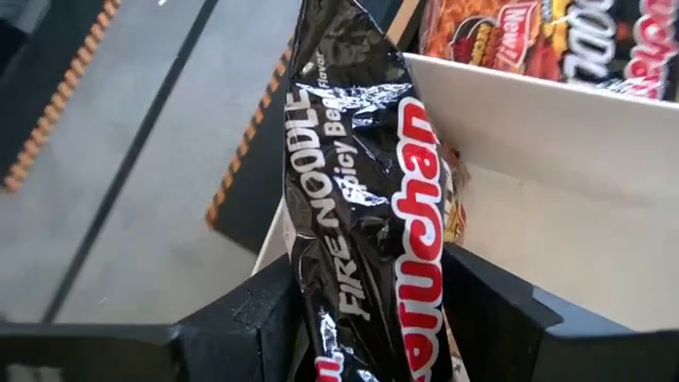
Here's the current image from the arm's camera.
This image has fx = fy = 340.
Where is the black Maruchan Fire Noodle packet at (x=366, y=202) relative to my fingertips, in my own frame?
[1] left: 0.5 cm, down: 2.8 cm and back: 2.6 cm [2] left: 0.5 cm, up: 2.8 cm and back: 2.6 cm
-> [2] left: 0.5 cm, up: 2.8 cm and back: 2.6 cm
